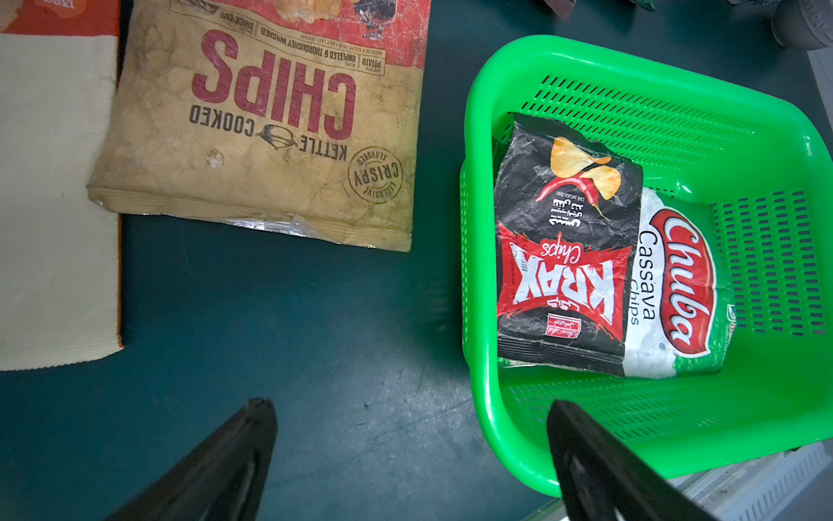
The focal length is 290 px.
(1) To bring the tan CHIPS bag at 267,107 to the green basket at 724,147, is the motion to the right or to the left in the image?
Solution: right
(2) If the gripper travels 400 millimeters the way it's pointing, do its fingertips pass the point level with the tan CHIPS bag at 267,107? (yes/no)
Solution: yes
